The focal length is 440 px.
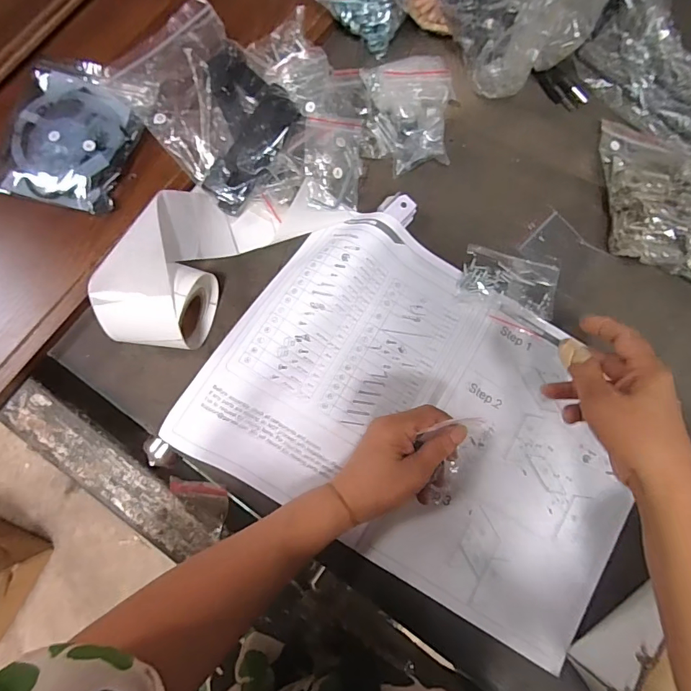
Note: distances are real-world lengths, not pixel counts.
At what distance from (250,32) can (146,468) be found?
45.0 centimetres

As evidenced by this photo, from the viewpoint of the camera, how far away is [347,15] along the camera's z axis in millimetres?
457

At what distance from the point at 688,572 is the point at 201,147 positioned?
50.2 centimetres

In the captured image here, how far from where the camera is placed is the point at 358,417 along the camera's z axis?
1.369ft

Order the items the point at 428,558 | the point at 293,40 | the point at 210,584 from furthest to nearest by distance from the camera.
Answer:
the point at 293,40
the point at 428,558
the point at 210,584

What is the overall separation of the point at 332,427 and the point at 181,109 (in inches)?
13.20

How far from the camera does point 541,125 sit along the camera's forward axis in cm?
48.2

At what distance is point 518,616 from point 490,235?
0.366 meters

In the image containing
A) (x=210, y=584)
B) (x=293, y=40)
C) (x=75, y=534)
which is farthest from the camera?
(x=75, y=534)

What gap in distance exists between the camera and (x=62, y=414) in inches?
15.94

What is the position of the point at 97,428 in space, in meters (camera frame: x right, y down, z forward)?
(-0.232, 0.077, 0.407)

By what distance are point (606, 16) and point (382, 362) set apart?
0.416m

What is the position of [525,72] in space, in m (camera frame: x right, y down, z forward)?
(0.180, -0.274, 0.436)

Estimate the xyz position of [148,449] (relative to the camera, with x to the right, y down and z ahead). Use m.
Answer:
(-0.186, 0.098, 0.411)

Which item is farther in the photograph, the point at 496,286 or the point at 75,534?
the point at 75,534

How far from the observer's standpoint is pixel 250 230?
0.439m

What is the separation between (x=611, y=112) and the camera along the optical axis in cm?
48.5

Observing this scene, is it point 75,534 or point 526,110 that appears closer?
point 526,110

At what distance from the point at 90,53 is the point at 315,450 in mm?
462

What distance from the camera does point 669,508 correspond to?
0.275 m

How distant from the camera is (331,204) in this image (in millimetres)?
437

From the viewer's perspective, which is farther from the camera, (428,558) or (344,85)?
(344,85)

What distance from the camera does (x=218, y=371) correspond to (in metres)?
0.387
